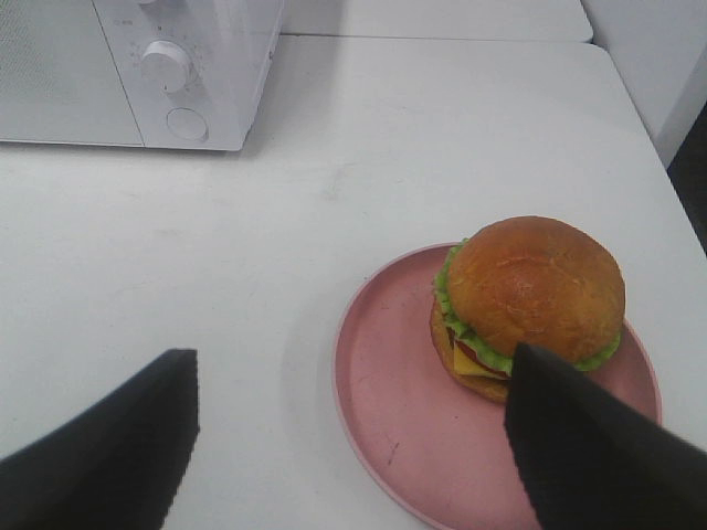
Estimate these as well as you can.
**Question:** How far apart are the jaw tips and the round pink plate seen at 398,420? Answer in meters.
**Answer:** I'd put it at 0.258 m.

**Question:** How far apart are the jaw tips and the burger seen at 530,296? Answer in meters.
**Answer:** I'd put it at 0.215 m.

